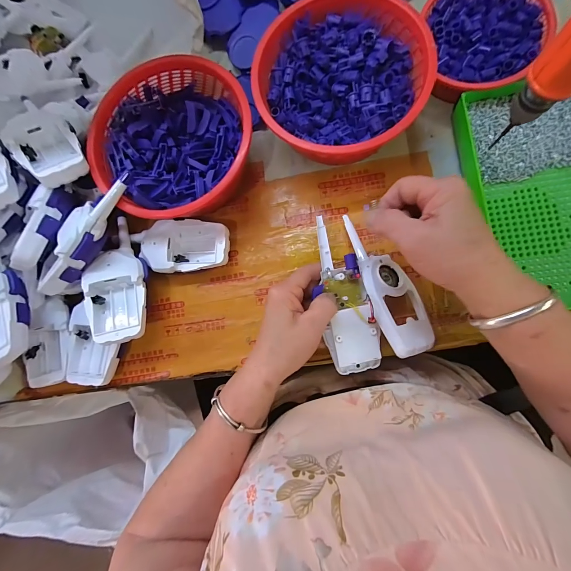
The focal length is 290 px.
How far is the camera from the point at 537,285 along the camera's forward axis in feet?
0.73

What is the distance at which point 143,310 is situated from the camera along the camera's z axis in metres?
0.33

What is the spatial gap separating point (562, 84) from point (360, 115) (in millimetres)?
171

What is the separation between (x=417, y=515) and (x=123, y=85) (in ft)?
1.56

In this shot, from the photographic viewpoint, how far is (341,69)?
32.5cm

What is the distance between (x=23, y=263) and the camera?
0.31 meters

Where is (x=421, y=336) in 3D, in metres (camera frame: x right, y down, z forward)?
(0.137, 0.051, 0.297)

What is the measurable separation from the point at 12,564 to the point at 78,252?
1654mm

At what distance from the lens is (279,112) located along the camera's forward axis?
0.34m

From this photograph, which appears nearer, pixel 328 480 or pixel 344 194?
pixel 328 480

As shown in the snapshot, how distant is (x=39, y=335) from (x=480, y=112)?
58.6 centimetres

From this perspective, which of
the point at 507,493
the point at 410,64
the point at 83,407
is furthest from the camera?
the point at 83,407

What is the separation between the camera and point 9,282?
1.038 ft

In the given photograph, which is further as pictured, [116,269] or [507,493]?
[116,269]

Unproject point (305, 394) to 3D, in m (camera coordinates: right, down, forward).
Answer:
(0.023, 0.125, 0.339)

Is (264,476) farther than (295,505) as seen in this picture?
Yes

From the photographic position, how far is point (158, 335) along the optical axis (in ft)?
1.21

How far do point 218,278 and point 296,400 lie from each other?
174mm

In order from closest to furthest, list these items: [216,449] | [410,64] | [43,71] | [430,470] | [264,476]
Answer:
1. [430,470]
2. [264,476]
3. [216,449]
4. [410,64]
5. [43,71]

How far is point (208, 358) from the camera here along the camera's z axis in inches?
13.98

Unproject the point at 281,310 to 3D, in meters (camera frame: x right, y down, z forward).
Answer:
(-0.004, 0.023, 0.272)

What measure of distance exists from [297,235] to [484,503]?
11.26 inches

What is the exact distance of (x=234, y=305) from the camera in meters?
0.36
